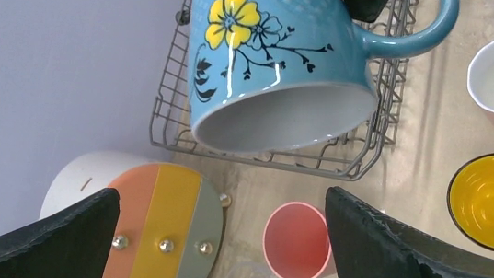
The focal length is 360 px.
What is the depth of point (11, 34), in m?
0.552
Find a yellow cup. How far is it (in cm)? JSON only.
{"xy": [488, 193], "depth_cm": 37.8}
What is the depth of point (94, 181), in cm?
49.3
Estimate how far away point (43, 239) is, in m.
0.091
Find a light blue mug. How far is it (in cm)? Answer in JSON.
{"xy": [280, 77], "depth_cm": 12.8}
